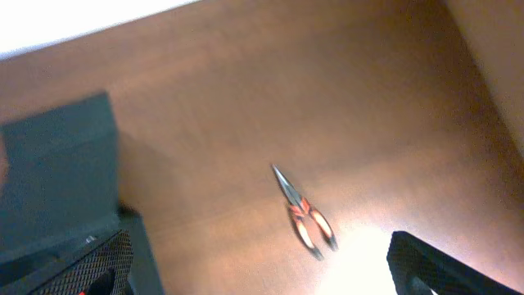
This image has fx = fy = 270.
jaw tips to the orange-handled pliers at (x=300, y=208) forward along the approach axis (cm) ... 31.0
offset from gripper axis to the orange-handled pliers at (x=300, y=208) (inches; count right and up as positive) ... [2.8, -8.8]
